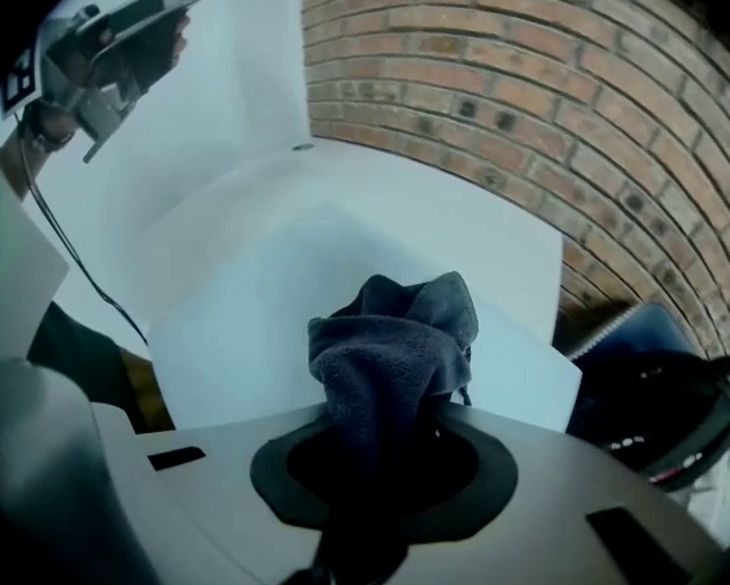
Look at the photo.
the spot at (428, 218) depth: 29.5 cm
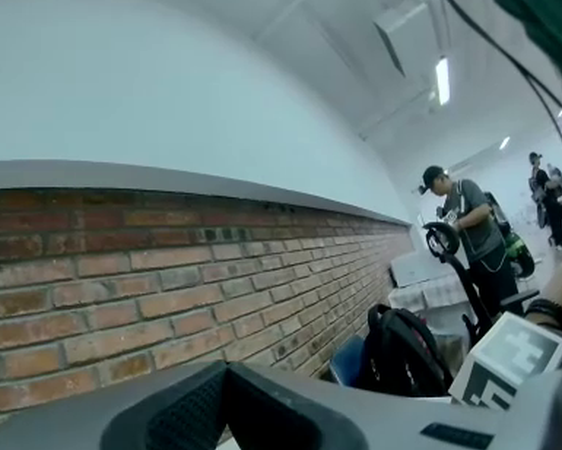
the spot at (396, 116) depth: 330.3 cm
